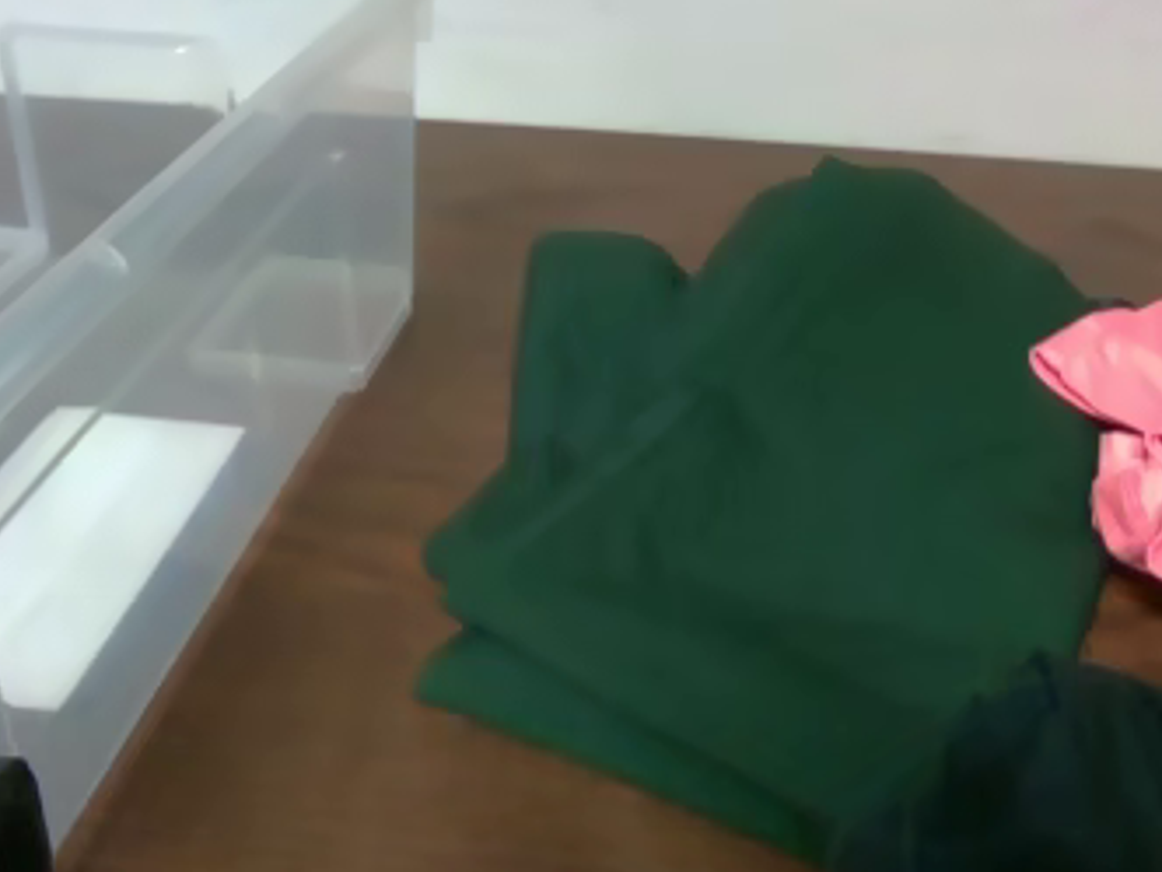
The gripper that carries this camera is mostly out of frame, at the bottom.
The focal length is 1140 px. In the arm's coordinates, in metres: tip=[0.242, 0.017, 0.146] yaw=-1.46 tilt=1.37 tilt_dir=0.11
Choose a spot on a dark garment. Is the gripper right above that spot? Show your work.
Dark garment: at (768, 555)
Going straight down, the gripper lands: below the image
Error right in the image ≈ 0.041 m
Error up in the image ≈ 0.181 m
Image right, in the arm's axes = (cos(yaw), sin(yaw)) = (cos(-1.46), sin(-1.46)) = (0.111, -0.994)
Image up, in the arm's axes = (-sin(yaw), cos(yaw)) = (0.994, 0.111)
Move = error right × image right + error up × image up = 0.041 × (0.111, -0.994) + 0.181 × (0.994, 0.111) = (0.184, -0.021) m
Target = tip + move = (0.242, 0.017) + (0.184, -0.021) = (0.426, -0.004) m
Length of the move = √(0.184² + (-0.021)²) = 0.185 m
Lined up (within 0.02 m)? 0.185 ≥ 0.02, so no
